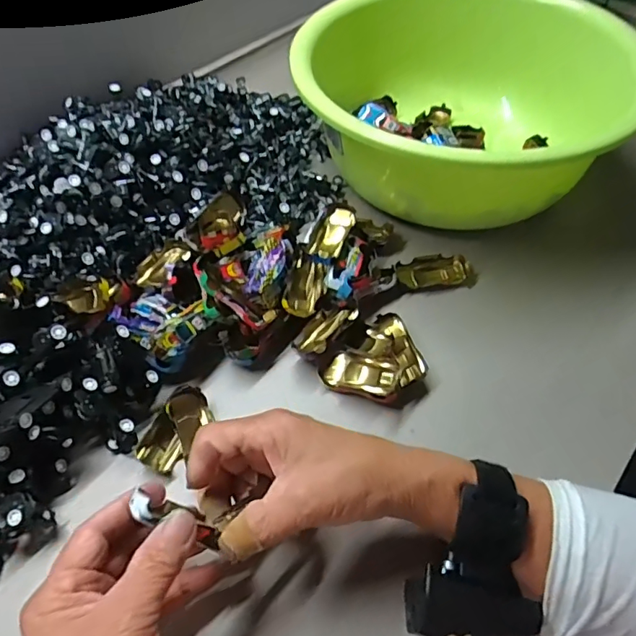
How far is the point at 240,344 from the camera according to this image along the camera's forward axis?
1.362ft

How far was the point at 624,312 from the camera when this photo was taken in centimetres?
44.6

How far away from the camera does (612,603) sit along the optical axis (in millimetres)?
264

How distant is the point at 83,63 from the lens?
0.600 meters

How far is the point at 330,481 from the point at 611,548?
0.516 ft

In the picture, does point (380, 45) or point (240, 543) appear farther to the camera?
point (380, 45)

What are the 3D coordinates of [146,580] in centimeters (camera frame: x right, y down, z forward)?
(-8.0, 12.2, 23.7)

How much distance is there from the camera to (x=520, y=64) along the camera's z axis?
0.560m

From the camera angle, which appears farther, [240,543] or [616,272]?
[616,272]

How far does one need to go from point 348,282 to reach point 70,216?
24.1 centimetres

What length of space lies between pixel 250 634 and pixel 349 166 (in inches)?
16.45

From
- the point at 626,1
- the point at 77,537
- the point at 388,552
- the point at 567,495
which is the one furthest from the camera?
the point at 626,1

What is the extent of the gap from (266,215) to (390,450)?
0.956ft

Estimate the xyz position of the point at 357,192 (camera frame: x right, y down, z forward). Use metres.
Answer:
(0.041, -0.128, 0.533)

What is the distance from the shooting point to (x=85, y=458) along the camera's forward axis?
1.226 feet

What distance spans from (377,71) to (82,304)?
420mm

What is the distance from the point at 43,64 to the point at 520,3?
20.06 inches

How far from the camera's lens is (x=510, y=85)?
575 millimetres

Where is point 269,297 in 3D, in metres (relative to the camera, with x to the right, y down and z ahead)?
(-0.039, -0.016, 0.417)

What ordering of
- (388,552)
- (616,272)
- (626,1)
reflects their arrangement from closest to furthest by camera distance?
(388,552) < (616,272) < (626,1)

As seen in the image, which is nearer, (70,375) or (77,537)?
(77,537)

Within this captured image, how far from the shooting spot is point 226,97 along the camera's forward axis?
0.600 m

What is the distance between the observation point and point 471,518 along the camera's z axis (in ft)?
0.899
